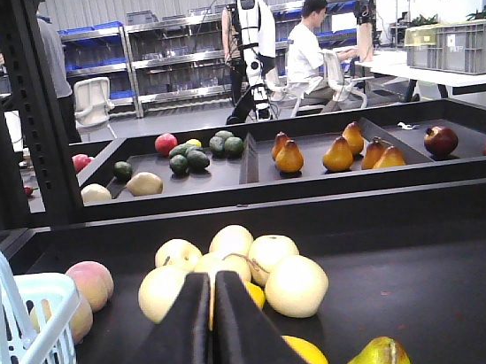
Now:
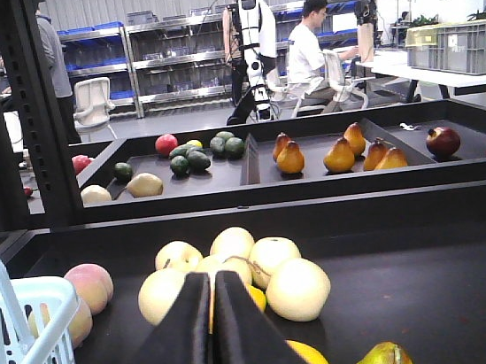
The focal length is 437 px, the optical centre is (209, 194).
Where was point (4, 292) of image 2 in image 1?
[8, 288]
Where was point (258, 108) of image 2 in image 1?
[258, 108]
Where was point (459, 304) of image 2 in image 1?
[456, 300]
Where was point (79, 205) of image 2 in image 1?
[79, 204]
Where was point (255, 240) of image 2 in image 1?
[254, 238]
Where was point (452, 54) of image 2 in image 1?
[451, 54]
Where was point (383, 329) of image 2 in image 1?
[380, 325]
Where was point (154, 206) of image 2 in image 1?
[154, 205]
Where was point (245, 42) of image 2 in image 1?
[244, 42]
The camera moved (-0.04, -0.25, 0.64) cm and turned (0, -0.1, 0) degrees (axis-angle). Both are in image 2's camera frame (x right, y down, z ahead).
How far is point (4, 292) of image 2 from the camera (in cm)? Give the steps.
In image 1: (8, 288)
Lens distortion: small
Without the rotation = (8, 288) rotated by (0, 0.1, 0) degrees = (9, 288)
Disparity in x = 9 − 4 = 5 px, too small to triangulate
Depth ≈ 32.9 cm
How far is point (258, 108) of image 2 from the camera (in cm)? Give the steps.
In image 1: (258, 108)
Lens distortion: small
Without the rotation = (258, 108) rotated by (0, 0.1, 0) degrees = (259, 108)
Disparity in x = 259 − 258 = 1 px, too small to triangulate
Depth ≈ 227.3 cm
